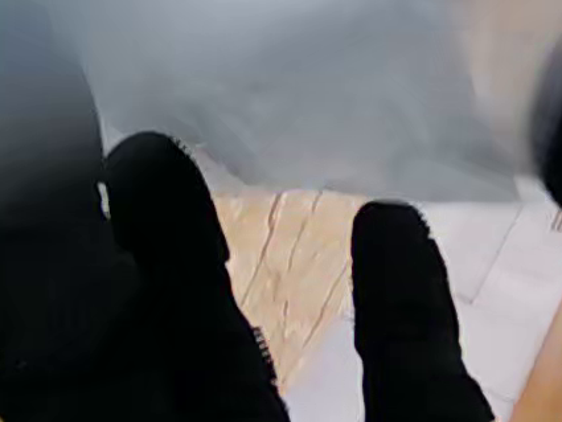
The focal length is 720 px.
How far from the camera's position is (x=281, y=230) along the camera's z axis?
350 millimetres

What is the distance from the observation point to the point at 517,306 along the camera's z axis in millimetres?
479

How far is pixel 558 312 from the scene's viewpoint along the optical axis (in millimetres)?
472

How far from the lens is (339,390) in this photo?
46.2 cm
